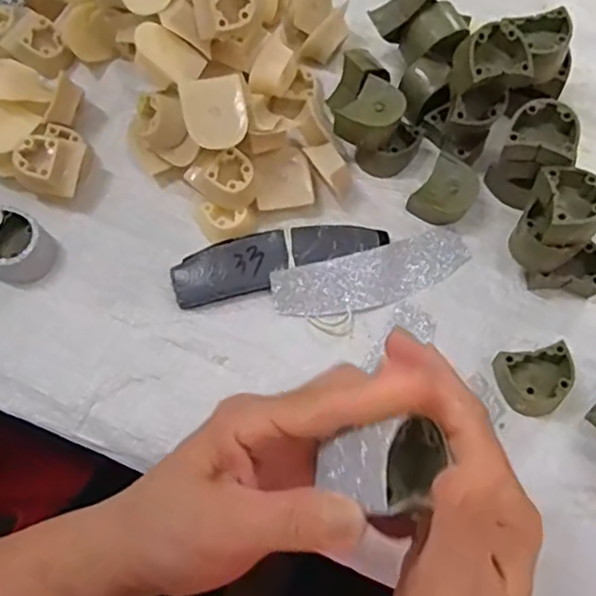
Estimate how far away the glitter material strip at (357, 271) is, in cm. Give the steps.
Opposite edges: (273, 304), (468, 252)
Real size: about 14.7 cm
Size in the image = sqrt((468 - 273)^2 + (304 - 252)^2) = 202 px
Focal length: about 620 px
Distance from the camera = focal length * real size / size in the image = 620 * 14.7 / 202 = 45.1 cm
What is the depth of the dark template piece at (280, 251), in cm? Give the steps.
Opposite edges: (172, 285), (386, 231)
Real size: about 16.2 cm
Size in the image = sqrt((386 - 172)^2 + (285 - 231)^2) = 221 px
Distance from the camera = focal length * real size / size in the image = 620 * 16.2 / 221 = 45.4 cm
